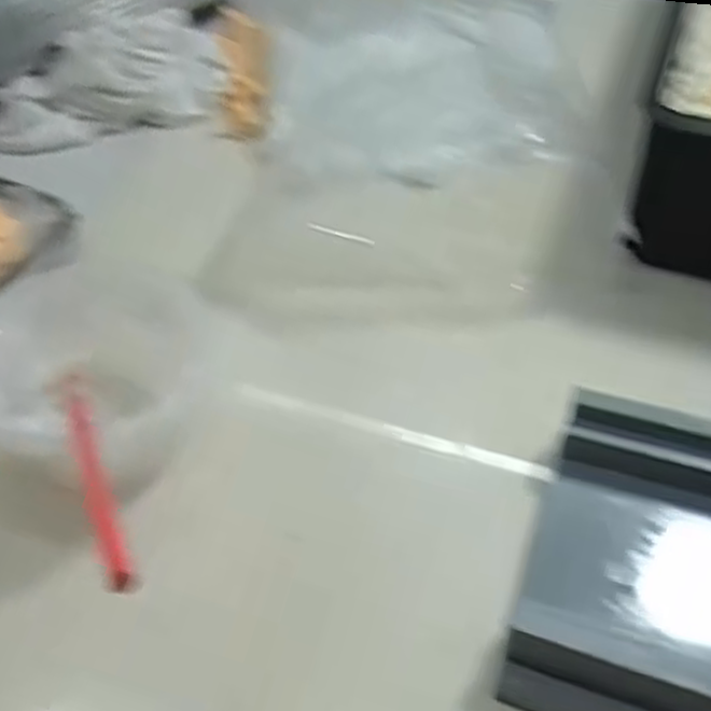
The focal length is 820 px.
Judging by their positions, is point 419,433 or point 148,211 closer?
point 419,433

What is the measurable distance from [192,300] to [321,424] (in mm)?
99

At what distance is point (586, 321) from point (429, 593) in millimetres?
195

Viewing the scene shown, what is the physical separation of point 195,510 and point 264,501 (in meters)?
0.03

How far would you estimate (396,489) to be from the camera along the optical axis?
39.4 cm

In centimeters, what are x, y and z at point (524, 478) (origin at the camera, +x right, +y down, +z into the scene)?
(8.0, 5.8, 38.8)

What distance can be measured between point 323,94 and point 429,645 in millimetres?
338

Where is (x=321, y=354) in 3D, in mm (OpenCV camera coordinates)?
(-19, 0, 450)

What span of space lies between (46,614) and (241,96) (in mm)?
400

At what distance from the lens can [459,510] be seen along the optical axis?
383mm

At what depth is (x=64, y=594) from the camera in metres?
0.35

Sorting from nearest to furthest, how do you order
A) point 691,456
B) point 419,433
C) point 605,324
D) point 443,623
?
point 443,623 → point 691,456 → point 419,433 → point 605,324

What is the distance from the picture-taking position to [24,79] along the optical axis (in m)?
0.60

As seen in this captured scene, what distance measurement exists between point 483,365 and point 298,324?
10.6 centimetres

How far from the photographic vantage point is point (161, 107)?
58.2 centimetres

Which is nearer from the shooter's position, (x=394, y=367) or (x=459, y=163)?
(x=394, y=367)

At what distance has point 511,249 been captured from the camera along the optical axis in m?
0.50

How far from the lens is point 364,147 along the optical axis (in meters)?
0.51

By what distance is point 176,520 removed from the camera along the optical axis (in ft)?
1.22

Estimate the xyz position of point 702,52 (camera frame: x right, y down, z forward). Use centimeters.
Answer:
(23.4, -20.4, 55.0)

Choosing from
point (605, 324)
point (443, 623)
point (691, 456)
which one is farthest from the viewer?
point (605, 324)

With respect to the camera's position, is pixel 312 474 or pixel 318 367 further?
pixel 318 367

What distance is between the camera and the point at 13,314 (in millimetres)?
395
